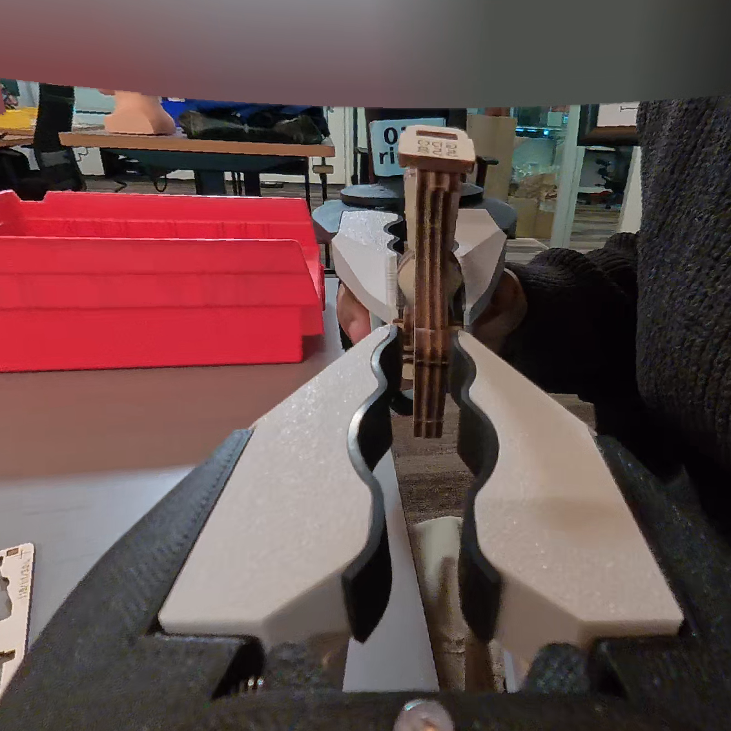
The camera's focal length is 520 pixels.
What's the 3D distance the spot at pixel (16,204) to the spot at pixel (264,621)?
613 millimeters or so.
Please compute the straight-line distance between the spot at pixel (71,281) and the spot at pixel (677,617).
Roughly 416 millimeters in a straight line.
In this picture, how far from the camera is the spot at pixel (16,204)?
Its depth is about 556 millimeters.
Is the spot at pixel (71,281) further away from the camera than the spot at pixel (85,216)? Yes or no?
No.
I wonder if the spot at pixel (264,621) is further away from the camera than the spot at pixel (139,475). Yes or no?
No.
